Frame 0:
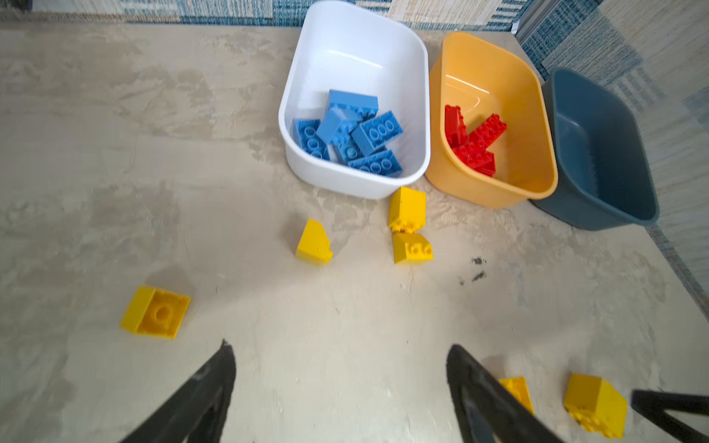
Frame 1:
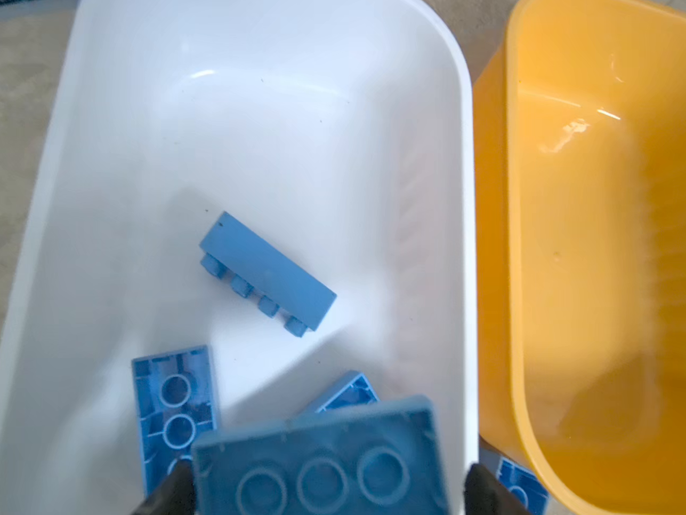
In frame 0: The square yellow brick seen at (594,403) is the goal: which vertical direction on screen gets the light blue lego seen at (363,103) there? down
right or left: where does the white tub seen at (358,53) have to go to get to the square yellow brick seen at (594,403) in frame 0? right
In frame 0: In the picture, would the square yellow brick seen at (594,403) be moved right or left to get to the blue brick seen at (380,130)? left
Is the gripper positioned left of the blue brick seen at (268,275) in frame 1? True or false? false
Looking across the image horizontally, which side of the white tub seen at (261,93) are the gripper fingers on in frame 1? right
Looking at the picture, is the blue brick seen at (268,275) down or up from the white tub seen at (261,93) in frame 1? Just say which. down
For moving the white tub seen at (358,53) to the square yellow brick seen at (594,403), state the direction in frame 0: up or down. down
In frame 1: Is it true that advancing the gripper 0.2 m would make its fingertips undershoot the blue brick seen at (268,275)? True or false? false
